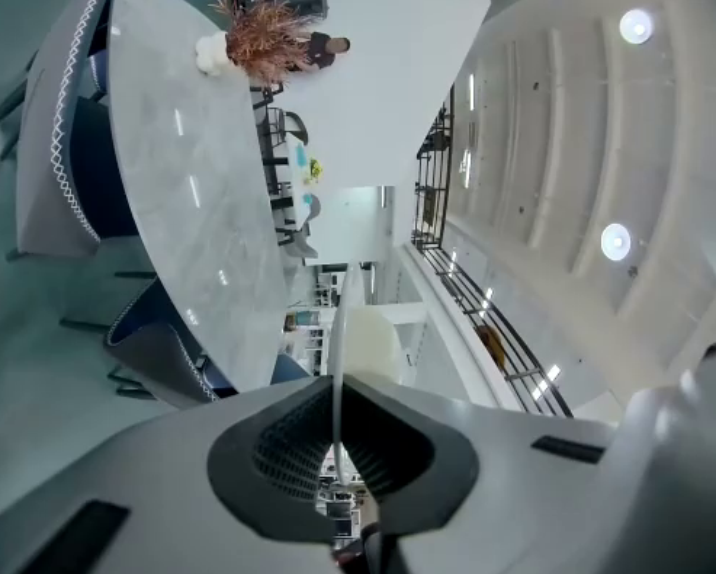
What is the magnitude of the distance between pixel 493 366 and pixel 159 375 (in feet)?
9.69

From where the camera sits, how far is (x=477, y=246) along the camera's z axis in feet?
19.75

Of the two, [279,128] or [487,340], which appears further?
[487,340]

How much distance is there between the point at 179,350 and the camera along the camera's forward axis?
337 mm

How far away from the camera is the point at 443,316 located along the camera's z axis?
3269 mm

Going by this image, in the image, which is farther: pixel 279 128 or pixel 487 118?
pixel 487 118

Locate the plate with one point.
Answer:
(337,330)

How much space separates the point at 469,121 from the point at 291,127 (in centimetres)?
637.3

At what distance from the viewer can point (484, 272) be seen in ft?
21.68

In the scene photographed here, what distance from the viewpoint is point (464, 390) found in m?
2.35

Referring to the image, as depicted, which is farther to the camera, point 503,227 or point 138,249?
point 503,227

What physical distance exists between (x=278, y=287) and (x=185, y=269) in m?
0.61

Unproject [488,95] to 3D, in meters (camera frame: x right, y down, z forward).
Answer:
(4.205, -5.691, 4.819)

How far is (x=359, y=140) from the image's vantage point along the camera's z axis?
275.6 centimetres

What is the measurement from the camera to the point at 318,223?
18.542 ft

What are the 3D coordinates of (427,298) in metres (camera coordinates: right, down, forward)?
(1.171, 0.203, 3.652)

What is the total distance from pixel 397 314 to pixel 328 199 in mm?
3565

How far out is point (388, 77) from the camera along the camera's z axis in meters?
2.26
